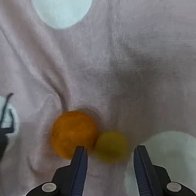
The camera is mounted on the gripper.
**Can you tell whether the small yellow fruit seen at <111, 147> is broader than 40 millimeters?**
no

**What depth does the camera see the orange seen at <74, 133> at?**
146 millimeters

